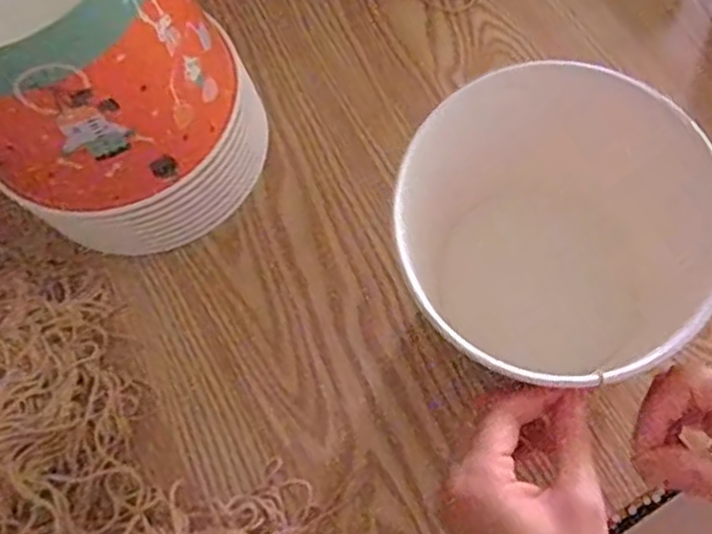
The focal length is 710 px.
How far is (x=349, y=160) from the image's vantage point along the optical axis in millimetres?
507

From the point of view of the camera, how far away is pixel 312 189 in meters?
0.503

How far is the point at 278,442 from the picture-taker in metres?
0.448

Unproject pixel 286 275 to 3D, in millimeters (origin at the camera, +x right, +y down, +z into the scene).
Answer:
(-43, 4, 484)

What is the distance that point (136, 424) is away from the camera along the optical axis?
452 millimetres

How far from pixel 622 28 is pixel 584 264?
21.9 centimetres

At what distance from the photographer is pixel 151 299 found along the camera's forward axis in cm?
48.9

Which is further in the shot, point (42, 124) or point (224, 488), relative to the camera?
point (224, 488)

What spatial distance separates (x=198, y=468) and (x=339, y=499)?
3.29 inches

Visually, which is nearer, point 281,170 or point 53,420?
point 53,420

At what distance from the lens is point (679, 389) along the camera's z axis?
0.303 meters

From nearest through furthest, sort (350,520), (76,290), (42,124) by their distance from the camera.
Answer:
(42,124), (350,520), (76,290)

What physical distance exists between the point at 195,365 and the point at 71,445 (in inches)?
3.02

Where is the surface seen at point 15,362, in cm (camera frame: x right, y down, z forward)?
(-18.9, 5.2, 44.7)

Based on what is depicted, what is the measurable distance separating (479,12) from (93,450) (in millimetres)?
394

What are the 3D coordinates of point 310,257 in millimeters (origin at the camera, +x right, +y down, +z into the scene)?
(-27, -8, 486)

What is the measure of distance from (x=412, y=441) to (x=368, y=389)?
4.2 cm

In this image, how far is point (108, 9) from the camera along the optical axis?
1.146 feet

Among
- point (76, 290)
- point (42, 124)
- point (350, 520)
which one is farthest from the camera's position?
point (76, 290)

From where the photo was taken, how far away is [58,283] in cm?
48.4

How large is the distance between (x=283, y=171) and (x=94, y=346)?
0.162 m

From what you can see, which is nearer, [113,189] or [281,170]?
[113,189]

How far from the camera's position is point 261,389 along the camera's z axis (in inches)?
18.15
